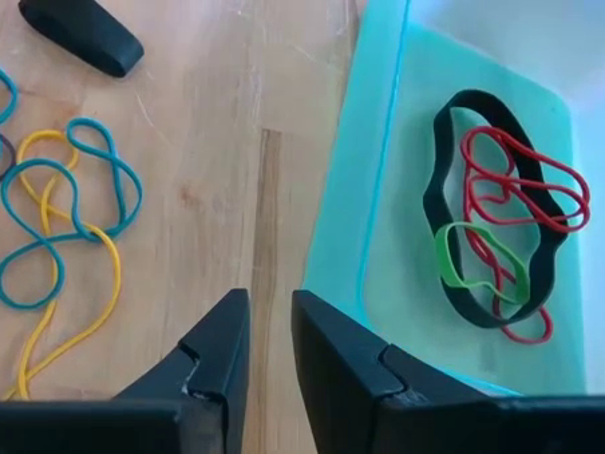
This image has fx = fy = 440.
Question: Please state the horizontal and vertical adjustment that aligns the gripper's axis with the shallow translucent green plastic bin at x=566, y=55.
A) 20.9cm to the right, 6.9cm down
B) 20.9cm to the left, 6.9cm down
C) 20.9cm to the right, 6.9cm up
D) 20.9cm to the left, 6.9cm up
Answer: C

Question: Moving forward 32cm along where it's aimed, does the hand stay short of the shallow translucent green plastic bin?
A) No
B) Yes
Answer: A

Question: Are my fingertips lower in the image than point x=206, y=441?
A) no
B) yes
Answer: A

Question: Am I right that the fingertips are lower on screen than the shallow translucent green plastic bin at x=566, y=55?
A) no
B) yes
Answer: B

